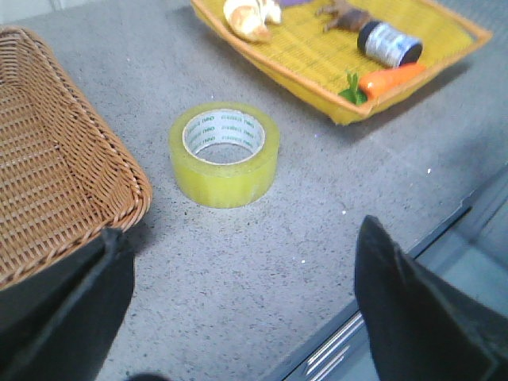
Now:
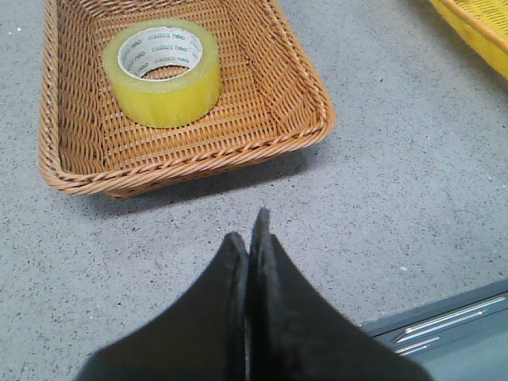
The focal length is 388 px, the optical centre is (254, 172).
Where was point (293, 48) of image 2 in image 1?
[96, 125]
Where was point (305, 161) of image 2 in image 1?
[142, 238]
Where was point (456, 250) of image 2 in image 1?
[307, 284]
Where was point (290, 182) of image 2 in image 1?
hidden
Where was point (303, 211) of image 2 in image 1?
[148, 297]
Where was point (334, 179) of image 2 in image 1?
[176, 249]
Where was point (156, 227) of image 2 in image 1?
out of view
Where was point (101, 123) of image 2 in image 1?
out of view
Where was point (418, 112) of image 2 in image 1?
[246, 155]
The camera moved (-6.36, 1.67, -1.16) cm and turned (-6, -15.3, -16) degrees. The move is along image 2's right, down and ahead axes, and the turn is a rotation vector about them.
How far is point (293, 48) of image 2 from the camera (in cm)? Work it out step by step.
In image 1: (96, 125)
Lens distortion: small
With the camera's turn undone = (96, 125) rotated by (6, 15.3, 16) degrees = (227, 61)
Parallax in x = 227 - 293 = -66 px
Pixels from centre = 227 - 254 = -27 px
Depth = (focal length × move right - pixels from centre × move ahead) / parallax = (388 × (-6.36) - (-27) × (-1.16)) / (-66) = (-2467.68 - 31.32) / (-66) = -2499 / (-66) = 37.9 cm
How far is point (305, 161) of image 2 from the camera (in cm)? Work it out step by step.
In image 1: (142, 238)
Lens distortion: small
With the camera's turn undone = (142, 238) rotated by (6, 15.3, 16) degrees = (240, 178)
Parallax in x = 240 - 305 = -65 px
Pixels from centre = 240 - 254 = -14 px
Depth = (focal length × move right - pixels from centre × move ahead) / parallax = (388 × (-6.36) - (-14) × (-1.16)) / (-65) = (-2467.68 - 16.24) / (-65) = -2483.92 / (-65) = 38.2 cm
